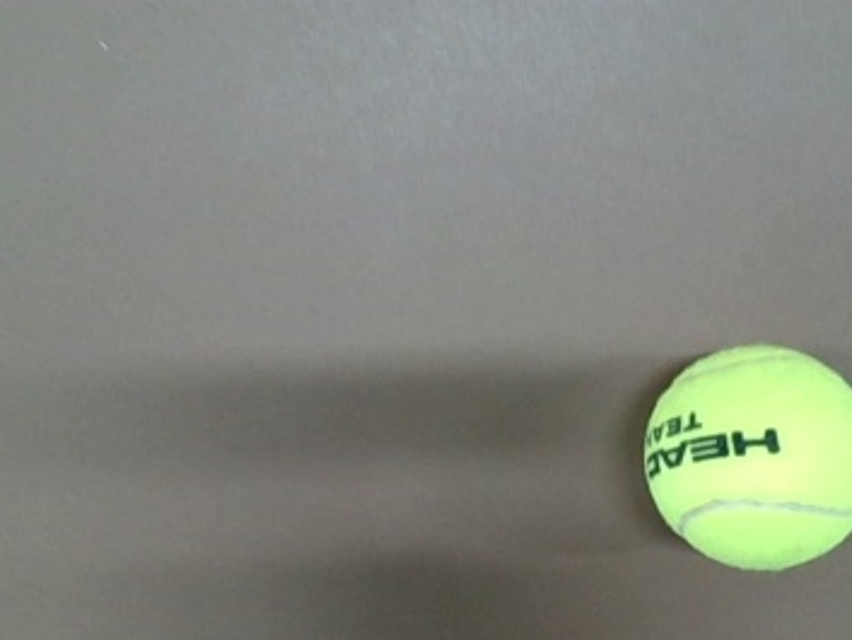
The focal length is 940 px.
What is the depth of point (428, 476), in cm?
30.5
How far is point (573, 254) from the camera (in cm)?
29.5
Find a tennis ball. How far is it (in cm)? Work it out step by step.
Position in the image: (759, 438)
Endpoints: (761, 346), (761, 568)
Apparent size = 568 - 346 = 222 px
Real size ≈ 6.3 cm
Distance = focal length * real size / apparent size = 940 * 6.3 / 222 = 26.7 cm
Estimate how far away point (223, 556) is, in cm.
30.9
